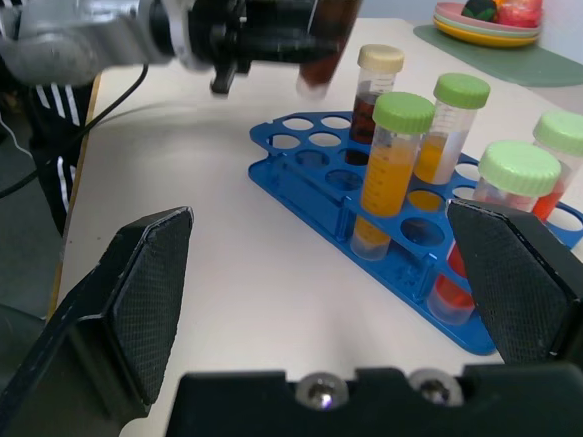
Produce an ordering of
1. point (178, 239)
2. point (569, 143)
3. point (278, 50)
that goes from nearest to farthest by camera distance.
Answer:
point (178, 239) < point (569, 143) < point (278, 50)

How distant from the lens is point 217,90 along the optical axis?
0.30 meters

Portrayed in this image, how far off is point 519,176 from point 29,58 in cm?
33.4

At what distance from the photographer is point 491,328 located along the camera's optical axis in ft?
0.28

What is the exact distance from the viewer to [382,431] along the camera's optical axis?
0.04 meters

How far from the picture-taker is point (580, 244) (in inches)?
12.44

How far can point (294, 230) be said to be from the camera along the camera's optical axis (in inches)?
12.14

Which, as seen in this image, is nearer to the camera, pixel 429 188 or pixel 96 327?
pixel 96 327

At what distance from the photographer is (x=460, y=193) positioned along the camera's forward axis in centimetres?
29.5

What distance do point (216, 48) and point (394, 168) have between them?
14.8cm

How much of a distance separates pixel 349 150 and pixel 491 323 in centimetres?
25.0

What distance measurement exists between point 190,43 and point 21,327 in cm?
33.6

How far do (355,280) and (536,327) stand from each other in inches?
8.14

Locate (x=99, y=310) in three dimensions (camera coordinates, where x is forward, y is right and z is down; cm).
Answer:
(6.1, -3.0, 1.4)

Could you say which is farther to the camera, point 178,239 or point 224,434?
point 178,239

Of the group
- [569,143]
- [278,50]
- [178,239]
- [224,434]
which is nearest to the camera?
[224,434]

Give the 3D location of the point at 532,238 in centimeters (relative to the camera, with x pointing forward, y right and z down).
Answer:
(7.4, 4.5, 0.4)

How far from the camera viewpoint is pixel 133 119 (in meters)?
0.42

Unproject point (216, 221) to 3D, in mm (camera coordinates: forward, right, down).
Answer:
(309, -58, 2)

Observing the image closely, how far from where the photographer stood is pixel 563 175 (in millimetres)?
227

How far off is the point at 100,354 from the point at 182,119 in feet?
1.31

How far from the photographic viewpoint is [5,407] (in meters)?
0.05

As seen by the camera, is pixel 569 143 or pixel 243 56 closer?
pixel 569 143
